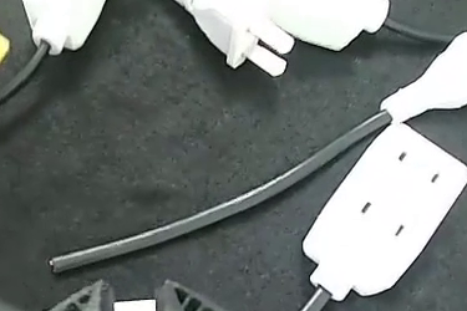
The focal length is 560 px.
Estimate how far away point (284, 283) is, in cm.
18.1
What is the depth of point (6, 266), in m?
0.176
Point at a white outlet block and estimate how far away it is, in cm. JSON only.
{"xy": [387, 208], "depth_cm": 17.0}
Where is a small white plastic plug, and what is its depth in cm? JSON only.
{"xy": [465, 75], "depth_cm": 19.5}
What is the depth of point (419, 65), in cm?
20.8
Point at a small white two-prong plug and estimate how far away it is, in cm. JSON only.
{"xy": [233, 27], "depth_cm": 18.7}
